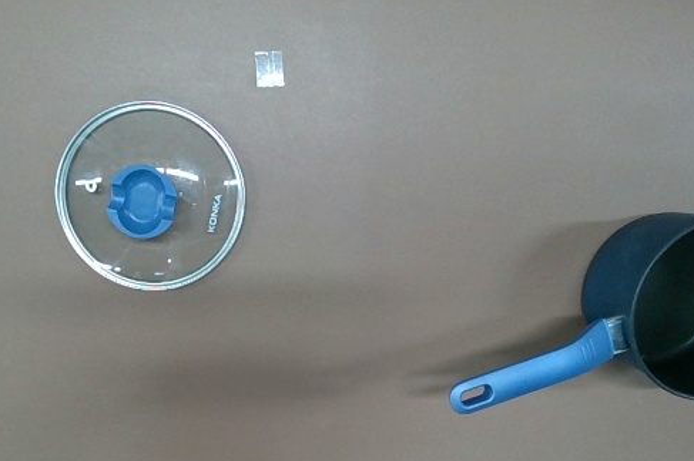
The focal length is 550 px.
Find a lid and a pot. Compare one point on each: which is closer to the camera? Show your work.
Lid: pixel (150, 197), depth ≈ 46.6 cm
Pot: pixel (664, 305), depth ≈ 55.7 cm
Depths: 46.6 < 55.7
Answer: lid
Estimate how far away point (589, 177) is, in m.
0.53
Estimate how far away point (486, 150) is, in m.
0.52
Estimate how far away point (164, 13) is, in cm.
47.9
